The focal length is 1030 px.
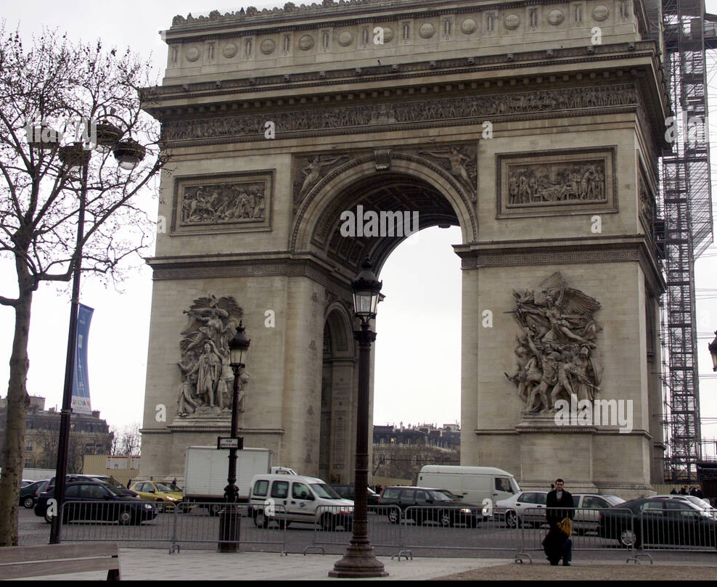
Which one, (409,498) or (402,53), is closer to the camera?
(409,498)

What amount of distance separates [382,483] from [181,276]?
1209 inches

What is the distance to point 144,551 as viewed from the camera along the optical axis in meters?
20.7

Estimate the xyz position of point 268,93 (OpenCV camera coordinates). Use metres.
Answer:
(-3.32, -7.41, 38.04)

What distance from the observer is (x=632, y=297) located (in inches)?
1303

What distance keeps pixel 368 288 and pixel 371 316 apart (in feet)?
2.24

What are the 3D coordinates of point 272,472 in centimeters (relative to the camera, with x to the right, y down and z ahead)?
(-271, 566, 3286)

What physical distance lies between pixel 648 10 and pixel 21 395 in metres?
42.2

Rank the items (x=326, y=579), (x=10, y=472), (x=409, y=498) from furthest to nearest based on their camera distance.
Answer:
(x=409, y=498) → (x=10, y=472) → (x=326, y=579)

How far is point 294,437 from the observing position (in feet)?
119

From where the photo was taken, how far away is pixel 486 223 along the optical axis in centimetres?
3539

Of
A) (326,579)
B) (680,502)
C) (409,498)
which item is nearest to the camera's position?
(326,579)

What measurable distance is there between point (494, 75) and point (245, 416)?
14.8m

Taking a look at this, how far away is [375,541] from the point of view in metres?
21.7

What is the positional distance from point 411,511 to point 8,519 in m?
8.62

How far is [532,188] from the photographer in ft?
115

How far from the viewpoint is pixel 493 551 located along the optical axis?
66.8 ft

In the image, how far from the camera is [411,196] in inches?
1621

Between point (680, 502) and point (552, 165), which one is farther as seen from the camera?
point (552, 165)

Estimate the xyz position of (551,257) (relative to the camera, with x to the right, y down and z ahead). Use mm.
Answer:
(6442, -1208, 34229)

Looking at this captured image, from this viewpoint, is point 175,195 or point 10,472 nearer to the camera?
point 10,472

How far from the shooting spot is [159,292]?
3862 cm

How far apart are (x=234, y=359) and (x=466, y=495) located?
11.5 metres
